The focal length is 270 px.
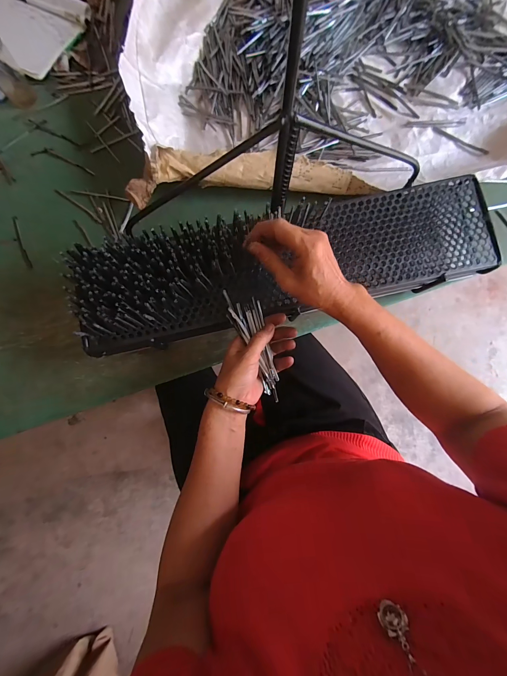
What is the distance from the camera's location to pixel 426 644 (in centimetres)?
15.8

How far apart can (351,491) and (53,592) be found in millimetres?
1369

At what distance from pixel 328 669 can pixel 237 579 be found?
0.101 metres

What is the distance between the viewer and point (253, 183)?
1.473 ft

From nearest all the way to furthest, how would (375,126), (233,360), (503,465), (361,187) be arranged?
(503,465) → (233,360) → (361,187) → (375,126)

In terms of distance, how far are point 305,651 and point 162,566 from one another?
0.655 feet

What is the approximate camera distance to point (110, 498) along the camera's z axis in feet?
3.353

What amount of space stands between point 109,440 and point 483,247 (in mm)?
1197

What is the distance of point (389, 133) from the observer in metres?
0.499

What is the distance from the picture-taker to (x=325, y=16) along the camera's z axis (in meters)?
0.504

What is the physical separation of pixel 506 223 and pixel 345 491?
1.812 feet

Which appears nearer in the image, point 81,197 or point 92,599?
point 81,197

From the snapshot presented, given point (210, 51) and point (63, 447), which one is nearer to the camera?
point (210, 51)

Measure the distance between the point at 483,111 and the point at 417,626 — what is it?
74.9cm

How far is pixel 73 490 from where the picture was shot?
40.28 inches

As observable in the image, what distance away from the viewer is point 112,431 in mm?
1025

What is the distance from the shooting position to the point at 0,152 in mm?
491

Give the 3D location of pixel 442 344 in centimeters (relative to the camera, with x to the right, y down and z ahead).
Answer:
(76.2, 2.8, 110.0)

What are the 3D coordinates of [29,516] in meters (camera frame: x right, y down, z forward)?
(-0.832, 0.665, 1.024)

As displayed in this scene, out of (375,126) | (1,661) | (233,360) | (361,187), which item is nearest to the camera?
(233,360)

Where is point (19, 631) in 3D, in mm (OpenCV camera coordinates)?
(-834, 1047, 980)

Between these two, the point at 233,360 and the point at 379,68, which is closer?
the point at 233,360

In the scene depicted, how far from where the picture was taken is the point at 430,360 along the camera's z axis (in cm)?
30.5
